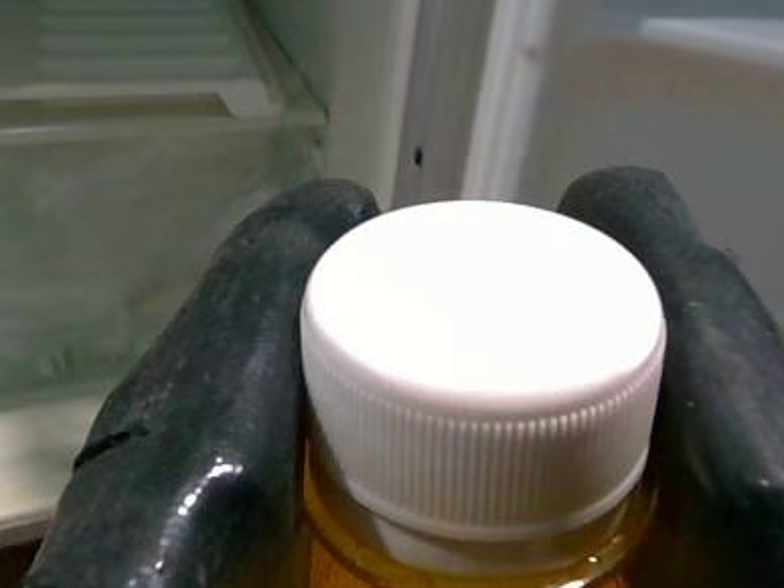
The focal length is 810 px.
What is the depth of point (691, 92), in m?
0.30
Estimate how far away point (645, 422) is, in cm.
6.2
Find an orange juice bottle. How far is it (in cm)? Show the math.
Pixel: (481, 335)
Edges: (312, 437), (647, 443)
Apparent span = sqrt((647 - 312)^2 + (443 - 437)^2) = 335 px
Physical span ≈ 2.6 cm
Depth = focal length * physical span / apparent span = 810 * 2.6 / 335 = 6.3 cm
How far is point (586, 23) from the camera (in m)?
0.28
